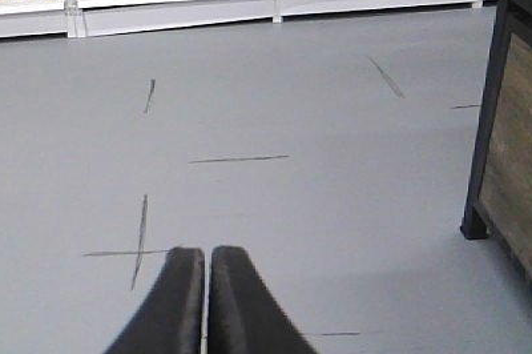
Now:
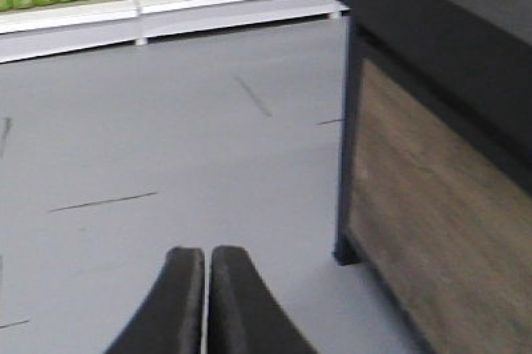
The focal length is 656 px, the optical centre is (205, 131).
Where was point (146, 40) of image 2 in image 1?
[283, 18]
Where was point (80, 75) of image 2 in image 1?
[218, 46]
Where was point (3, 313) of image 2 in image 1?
[148, 241]
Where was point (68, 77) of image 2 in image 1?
[207, 48]
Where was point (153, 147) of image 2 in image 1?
[285, 115]
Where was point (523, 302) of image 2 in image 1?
out of view
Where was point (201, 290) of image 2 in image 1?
on the gripper
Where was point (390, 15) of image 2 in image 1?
out of view
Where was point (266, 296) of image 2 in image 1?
on the gripper
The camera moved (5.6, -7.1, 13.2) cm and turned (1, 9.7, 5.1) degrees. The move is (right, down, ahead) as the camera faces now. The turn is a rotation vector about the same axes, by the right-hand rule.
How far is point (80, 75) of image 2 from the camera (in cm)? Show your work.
Match in image 1: (218, 46)
Lens distortion: small
Without the rotation = (218, 46) rotated by (-1, -9.7, -5.1) degrees = (99, 61)
Shift in x = 99 − 80 = 19 px
Pixels from centre = 99 − 205 = -106 px
Depth = (focal length × move right − pixels from centre × move ahead) ÷ shift = (656 × 5.6 − (-106) × 13.2) ÷ 19 = (3673.6 − (-1399.2)) ÷ 19 = 5072.8 ÷ 19 = 267.0 cm
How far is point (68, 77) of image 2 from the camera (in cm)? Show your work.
Match in image 1: (207, 48)
Lens distortion: small
Without the rotation = (207, 48) rotated by (-1, -9.7, -5.1) degrees = (88, 64)
Shift in x = 88 − 68 = 20 px
Pixels from centre = 88 − 205 = -117 px
Depth = (focal length × move right − pixels from centre × move ahead) ÷ shift = (656 × 5.6 − (-117) × 13.2) ÷ 20 = (3673.6 − (-1544.4)) ÷ 20 = 5218 ÷ 20 = 260.9 cm
